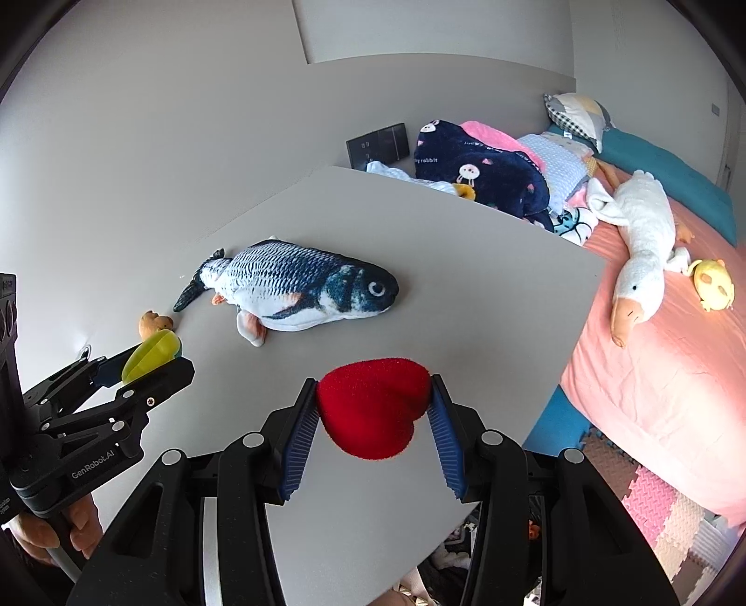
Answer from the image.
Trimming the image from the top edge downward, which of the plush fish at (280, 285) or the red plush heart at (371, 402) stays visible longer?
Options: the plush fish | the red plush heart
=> the red plush heart
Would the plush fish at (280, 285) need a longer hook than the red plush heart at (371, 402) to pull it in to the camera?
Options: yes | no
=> yes
